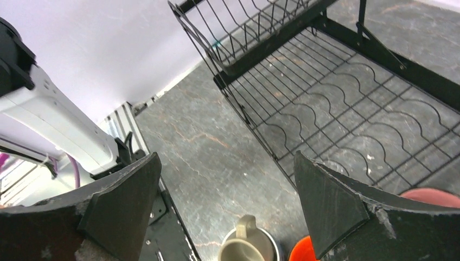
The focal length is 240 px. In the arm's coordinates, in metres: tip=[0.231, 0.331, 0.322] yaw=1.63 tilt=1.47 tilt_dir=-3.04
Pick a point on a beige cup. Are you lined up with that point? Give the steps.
Beige cup: at (238, 247)
Going straight down, the gripper lands at: (295, 234)
Gap right in the picture ≈ -0.063 m
Gap up in the picture ≈ -0.027 m
Picture right, in the arm's axes = (cos(yaw), sin(yaw)) = (cos(1.63), sin(1.63)) = (-0.059, 0.998)
Picture up, in the arm's axes = (-sin(yaw), cos(yaw)) = (-0.998, -0.059)
Move = gap right × picture right + gap up × picture up = -0.063 × (-0.059, 0.998) + (-0.027) × (-0.998, -0.059) = (0.031, -0.061) m
Target = tip + move = (0.231, 0.331) + (0.031, -0.061) = (0.262, 0.270) m
Distance to move = √(0.031² + (-0.061)²) = 0.068 m
Lined up (within 0.02 m)? 0.068 ≥ 0.02, so no
